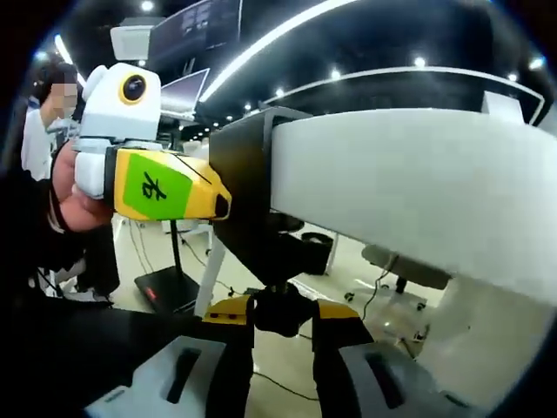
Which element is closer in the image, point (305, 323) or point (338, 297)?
point (305, 323)

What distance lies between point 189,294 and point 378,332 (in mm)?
1034

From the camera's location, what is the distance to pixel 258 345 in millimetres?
661

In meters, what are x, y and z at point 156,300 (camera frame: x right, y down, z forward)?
(-0.669, 0.466, 0.680)

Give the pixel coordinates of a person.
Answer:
[39,131]

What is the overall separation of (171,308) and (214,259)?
39.7cm

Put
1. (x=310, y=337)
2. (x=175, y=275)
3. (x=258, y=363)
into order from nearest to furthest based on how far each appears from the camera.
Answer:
(x=258, y=363) < (x=310, y=337) < (x=175, y=275)

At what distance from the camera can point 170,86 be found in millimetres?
591

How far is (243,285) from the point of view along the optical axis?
44.28 inches

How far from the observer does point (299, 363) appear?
57.3 centimetres

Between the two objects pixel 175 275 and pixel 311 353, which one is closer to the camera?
pixel 311 353

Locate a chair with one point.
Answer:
[409, 266]

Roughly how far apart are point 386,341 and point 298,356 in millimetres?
466

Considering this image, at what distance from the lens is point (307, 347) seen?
0.673 metres

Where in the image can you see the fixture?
(157, 185)

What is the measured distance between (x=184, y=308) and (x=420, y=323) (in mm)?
1332

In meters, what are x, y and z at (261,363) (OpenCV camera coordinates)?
(-0.104, 0.635, 0.558)

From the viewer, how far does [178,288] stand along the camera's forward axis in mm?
828

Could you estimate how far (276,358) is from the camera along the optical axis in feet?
1.956

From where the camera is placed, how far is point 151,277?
84.5 cm
